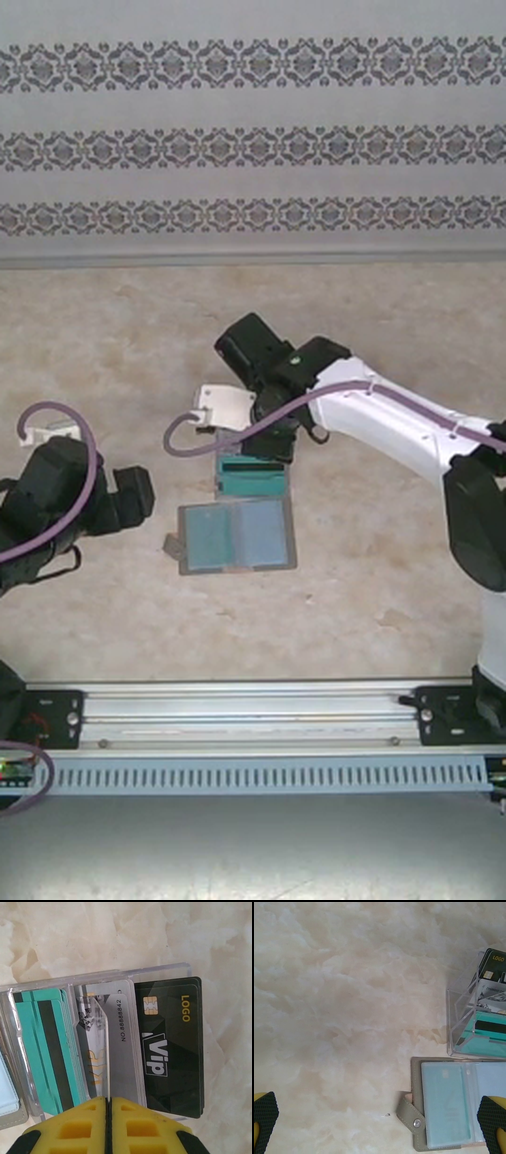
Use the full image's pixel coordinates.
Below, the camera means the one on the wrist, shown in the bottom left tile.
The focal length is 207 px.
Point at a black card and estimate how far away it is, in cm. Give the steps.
Location: (171, 1044)
Endpoints: (167, 980), (180, 1115)
Apparent size = sqrt((180 - 167)**2 + (1115 - 980)**2) = 136 px
True size ~ 8.7 cm
Distance = focal length * true size / apparent size = 207 * 8.7 / 136 = 13.2 cm
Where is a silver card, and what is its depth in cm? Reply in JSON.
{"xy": [124, 1033], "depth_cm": 12.1}
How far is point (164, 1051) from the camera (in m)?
0.128
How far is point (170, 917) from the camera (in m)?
0.170
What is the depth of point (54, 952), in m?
0.153
